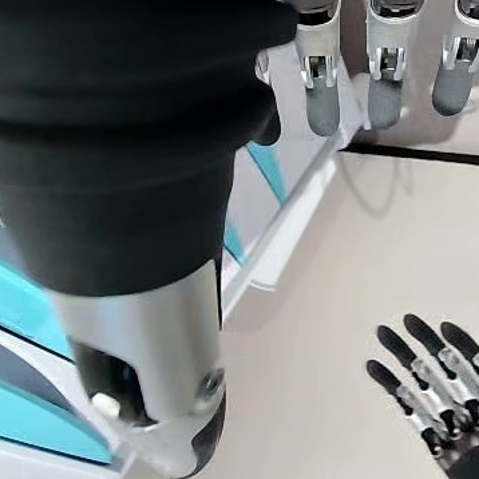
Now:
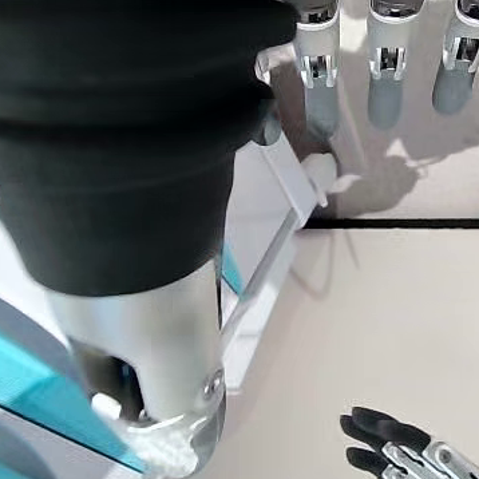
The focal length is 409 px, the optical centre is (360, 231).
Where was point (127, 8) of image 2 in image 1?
on the gripper
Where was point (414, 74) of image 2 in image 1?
out of view
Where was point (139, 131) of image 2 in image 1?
on the gripper
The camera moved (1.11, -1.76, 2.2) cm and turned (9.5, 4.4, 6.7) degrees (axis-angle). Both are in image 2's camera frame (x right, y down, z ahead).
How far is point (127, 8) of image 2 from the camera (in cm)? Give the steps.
Match in image 1: it moves with the camera, so can't triangulate
Depth ≈ 4.3 cm
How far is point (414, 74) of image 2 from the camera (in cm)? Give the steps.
Match in image 1: out of view, so can't triangulate
Depth ≈ 79.1 cm
